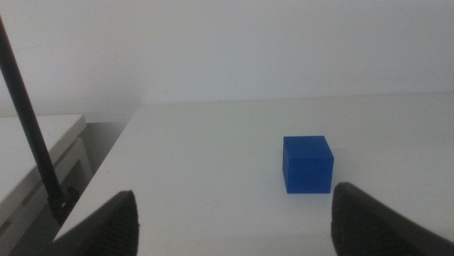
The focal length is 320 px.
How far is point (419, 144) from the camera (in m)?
0.47
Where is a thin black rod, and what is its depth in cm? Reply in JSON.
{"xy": [11, 67], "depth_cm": 38.9}
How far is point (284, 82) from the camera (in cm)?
63.2
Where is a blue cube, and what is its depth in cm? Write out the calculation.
Location: (308, 162)
Edge pixels: (308, 136), (308, 193)
Size in pixels = 193 - 136 = 57 px
Physical size ≈ 6.8 cm
Depth = focal length × physical size / size in pixels = 320 × 6.8 / 57 = 38.2 cm
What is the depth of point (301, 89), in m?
0.64
